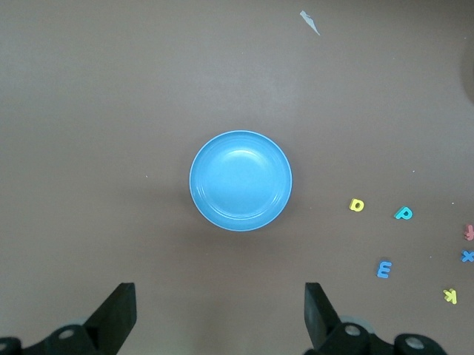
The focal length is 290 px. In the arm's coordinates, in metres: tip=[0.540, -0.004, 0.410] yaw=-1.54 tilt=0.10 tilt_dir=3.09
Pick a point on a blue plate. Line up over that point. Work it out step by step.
Blue plate: at (241, 170)
Going straight down, the gripper lands at: (235, 172)
Error right in the image ≈ 0.010 m
Error up in the image ≈ 0.005 m
Image right, in the arm's axes = (cos(yaw), sin(yaw)) = (cos(-1.54), sin(-1.54)) = (0.031, -1.000)
Image up, in the arm's axes = (-sin(yaw), cos(yaw)) = (1.000, 0.031)
Move = error right × image right + error up × image up = 0.010 × (0.031, -1.000) + 0.005 × (1.000, 0.031) = (0.005, -0.010) m
Target = tip + move = (0.540, -0.004) + (0.005, -0.010) = (0.545, -0.014) m
Distance to move = √(0.005² + (-0.010)²) = 0.011 m
Lined up already (within 0.02 m)? 0.011 < 0.02, so yes
